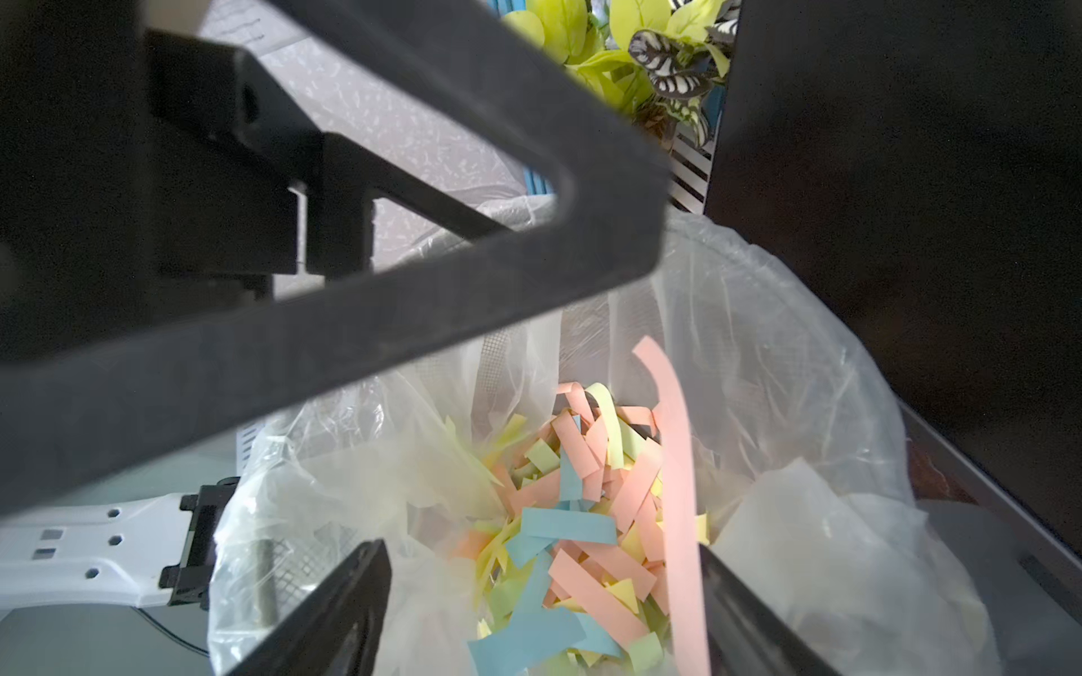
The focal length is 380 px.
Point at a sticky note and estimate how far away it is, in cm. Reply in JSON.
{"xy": [580, 526], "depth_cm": 29.4}
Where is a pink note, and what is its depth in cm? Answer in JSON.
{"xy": [614, 559], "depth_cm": 28.1}
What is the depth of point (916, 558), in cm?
10.2
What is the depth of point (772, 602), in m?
0.12
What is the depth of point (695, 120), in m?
0.29
